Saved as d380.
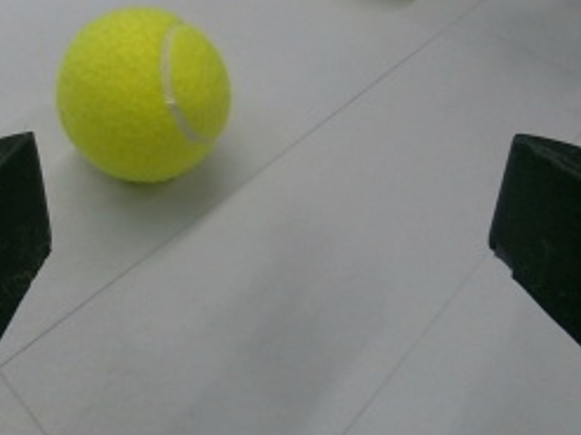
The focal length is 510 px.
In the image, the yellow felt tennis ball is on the left.
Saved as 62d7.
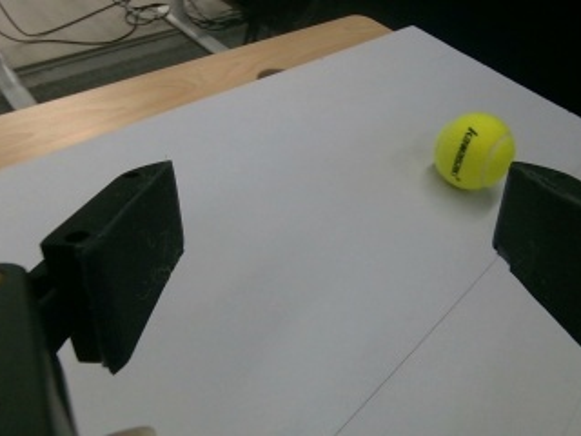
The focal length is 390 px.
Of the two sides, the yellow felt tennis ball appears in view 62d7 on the right.
